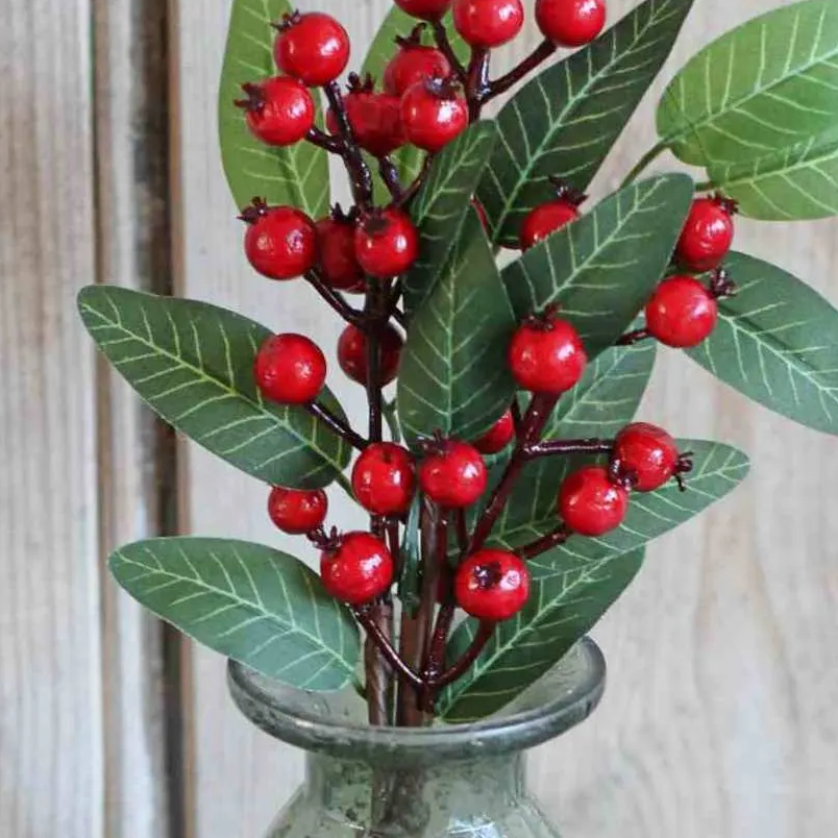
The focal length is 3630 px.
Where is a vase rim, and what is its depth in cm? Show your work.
Pixel: (423, 741)
Endpoints: (249, 720), (596, 704)
Size in pixels = √((596 - 249)² + (720 - 704)²) = 347 px
Actual size ≈ 6.8 cm
Distance from the camera = focal length · actual size / size in pixels = 3630 · 6.8 / 347 = 71.1 cm
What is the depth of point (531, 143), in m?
0.694
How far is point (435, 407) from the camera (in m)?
0.688
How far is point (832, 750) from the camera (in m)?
0.866
